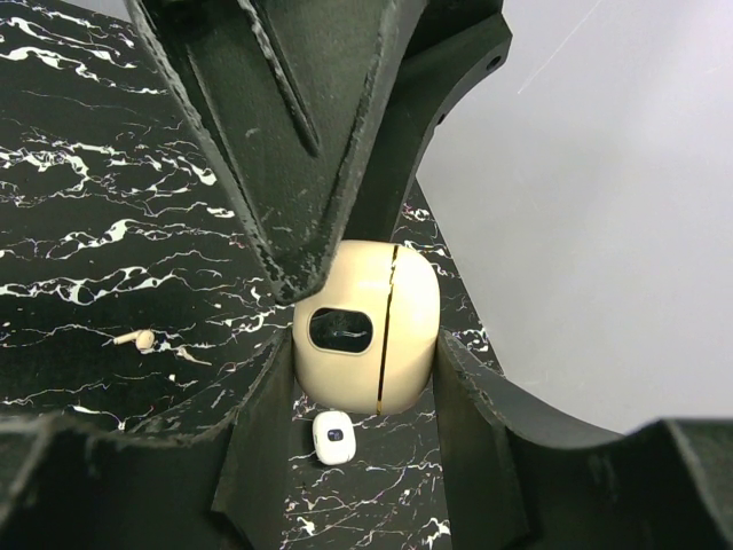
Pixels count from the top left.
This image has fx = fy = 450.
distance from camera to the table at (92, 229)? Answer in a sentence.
It's roughly 427 mm from the lens.
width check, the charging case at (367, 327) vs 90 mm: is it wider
no
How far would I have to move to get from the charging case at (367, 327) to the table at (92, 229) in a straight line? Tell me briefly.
Roughly 404 mm in a straight line.
